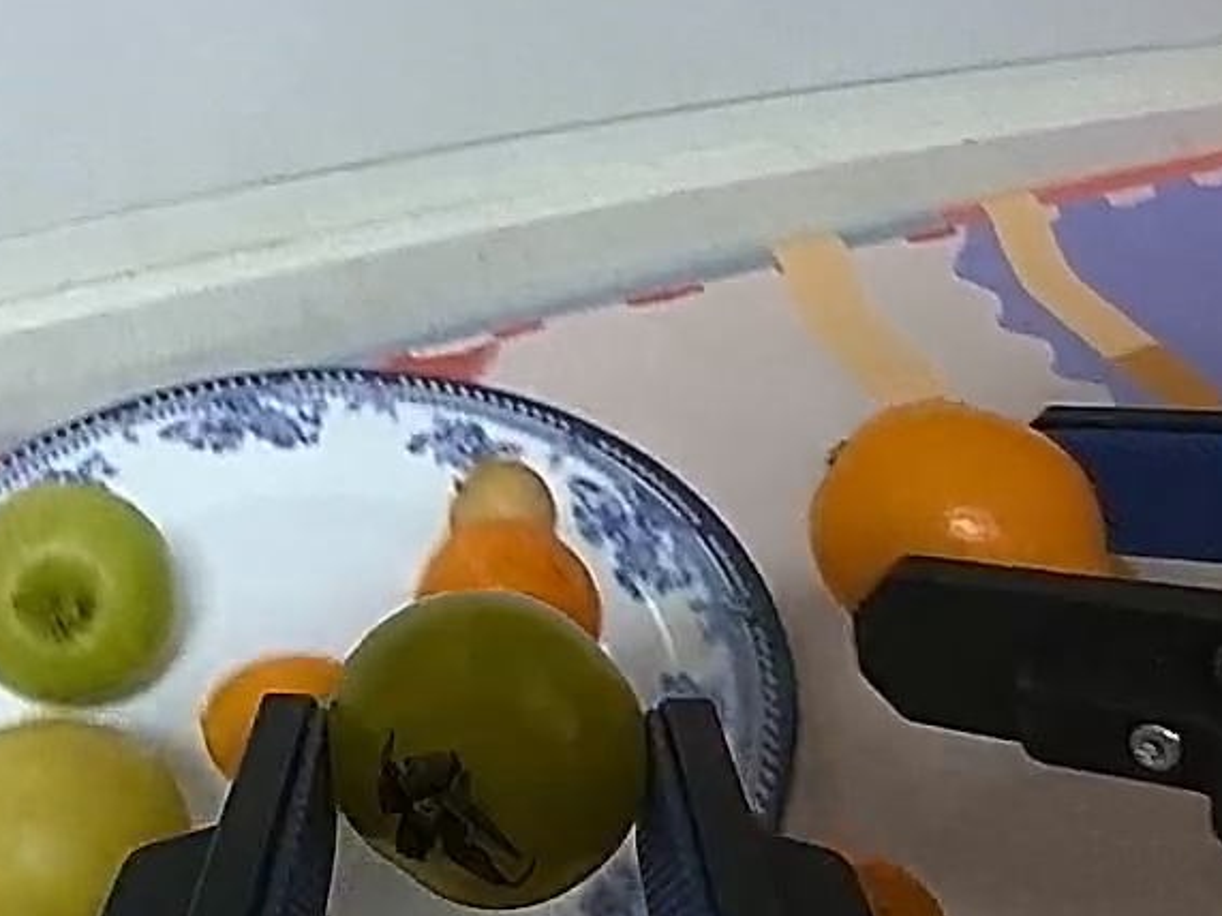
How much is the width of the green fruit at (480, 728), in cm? Roughly 2.8 centimetres
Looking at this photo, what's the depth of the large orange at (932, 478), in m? Roughly 0.139 metres
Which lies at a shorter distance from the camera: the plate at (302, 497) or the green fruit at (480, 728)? The green fruit
